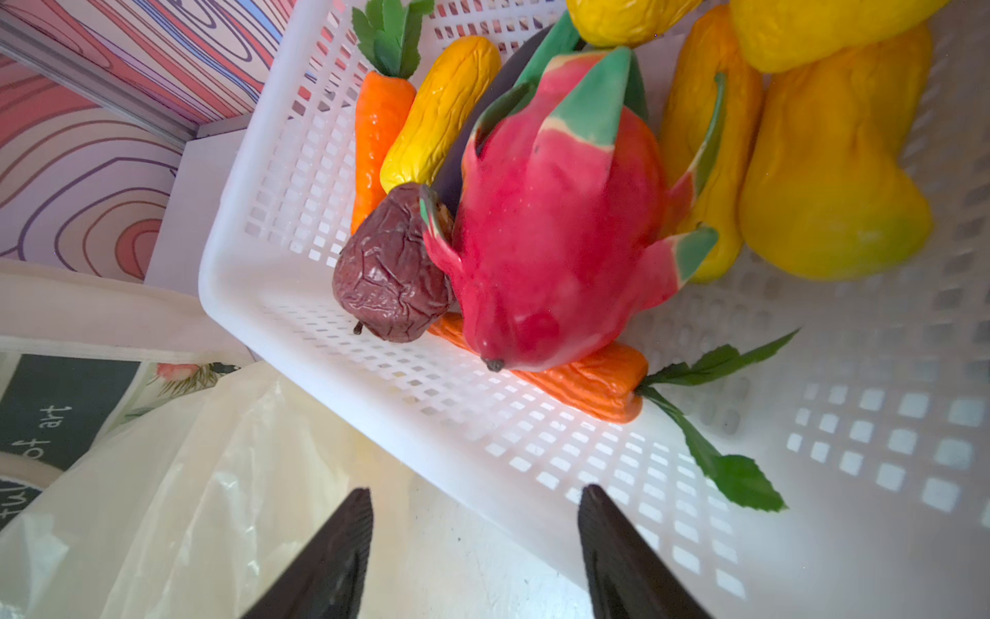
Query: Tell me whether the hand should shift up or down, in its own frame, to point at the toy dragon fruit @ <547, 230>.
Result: It's up.
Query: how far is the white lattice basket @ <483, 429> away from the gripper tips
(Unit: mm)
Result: Something like 49 mm.
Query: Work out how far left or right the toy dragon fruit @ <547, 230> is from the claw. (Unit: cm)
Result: Just about 2.7 cm to the right.
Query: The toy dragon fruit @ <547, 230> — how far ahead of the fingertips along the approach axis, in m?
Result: The toy dragon fruit @ <547, 230>: 0.059 m.
